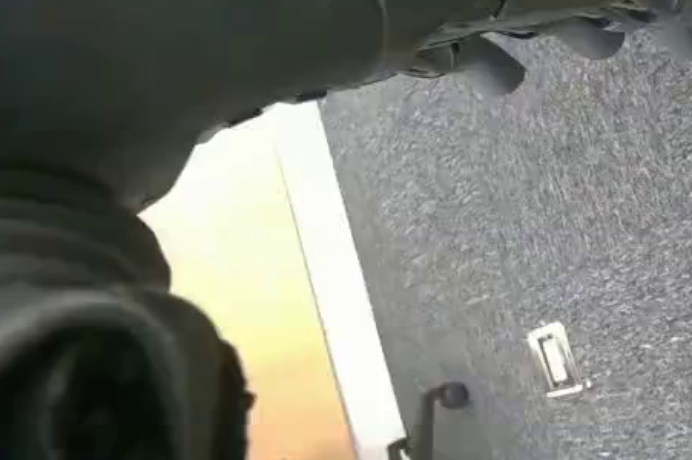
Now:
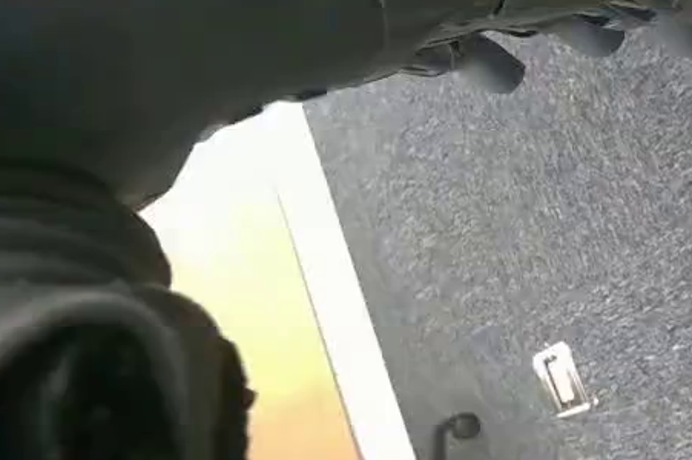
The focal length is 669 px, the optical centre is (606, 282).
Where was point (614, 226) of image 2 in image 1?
[620, 211]
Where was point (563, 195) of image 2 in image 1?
[570, 175]
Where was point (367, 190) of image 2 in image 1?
[367, 150]
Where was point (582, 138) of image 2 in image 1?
[593, 119]
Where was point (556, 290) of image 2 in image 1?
[555, 270]
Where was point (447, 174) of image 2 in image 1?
[451, 141]
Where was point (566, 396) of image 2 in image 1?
[559, 375]
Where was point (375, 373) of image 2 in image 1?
[365, 334]
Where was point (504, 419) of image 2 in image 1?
[493, 392]
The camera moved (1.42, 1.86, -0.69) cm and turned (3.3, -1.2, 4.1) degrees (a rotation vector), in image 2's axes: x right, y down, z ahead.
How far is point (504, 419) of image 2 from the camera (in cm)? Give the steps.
Match in image 1: (493, 392)
Lens distortion: small
With the camera's turn undone = (493, 392) rotated by (-3.3, 1.2, -4.1) degrees = (516, 439)
Parallax in y = 439 - 419 = 20 px
Pixels from centre = 439 - 282 = 157 px
Depth = (focal length × move down - pixels from centre × move ahead) / parallax = (669 × 1.86 - 157 × (-0.69)) / 20 = (1244.34 - (-108.33)) / 20 = 1352.67 / 20 = 67.6 cm
